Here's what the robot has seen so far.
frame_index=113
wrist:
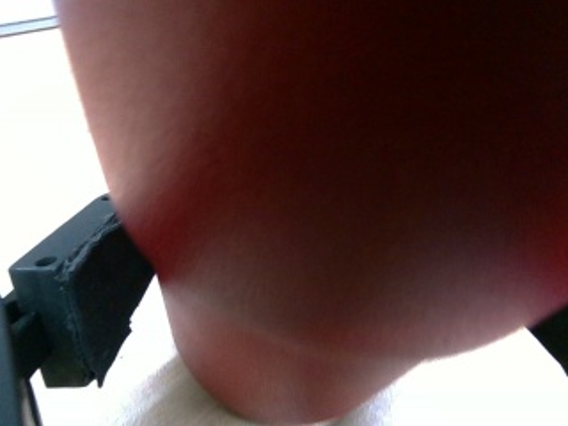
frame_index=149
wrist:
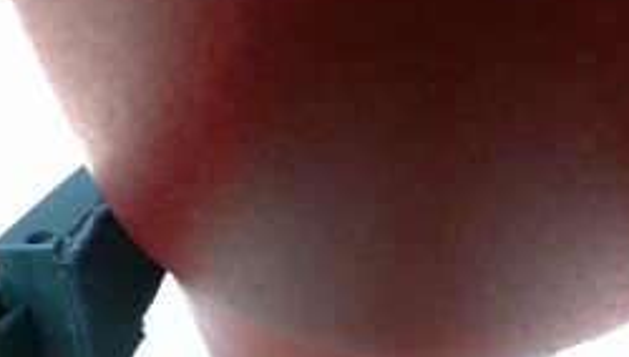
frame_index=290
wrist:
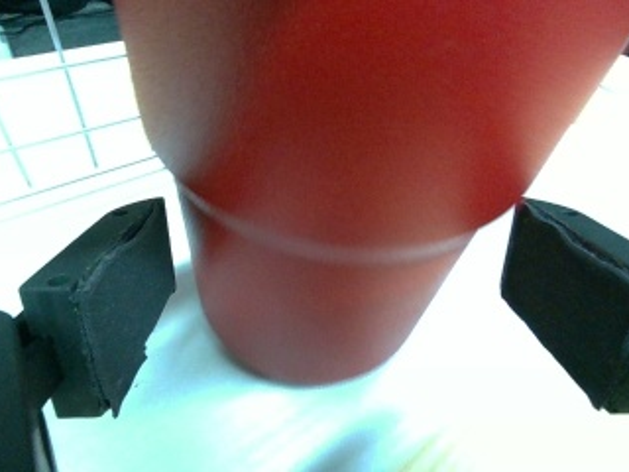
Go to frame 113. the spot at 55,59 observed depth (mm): 194
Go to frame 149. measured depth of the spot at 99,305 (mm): 78
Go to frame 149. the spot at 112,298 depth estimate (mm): 81
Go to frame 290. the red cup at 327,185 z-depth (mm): 64
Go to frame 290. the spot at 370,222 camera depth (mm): 68
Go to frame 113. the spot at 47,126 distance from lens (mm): 163
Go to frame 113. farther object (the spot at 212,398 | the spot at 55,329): spot at 212,398
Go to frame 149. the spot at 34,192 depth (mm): 150
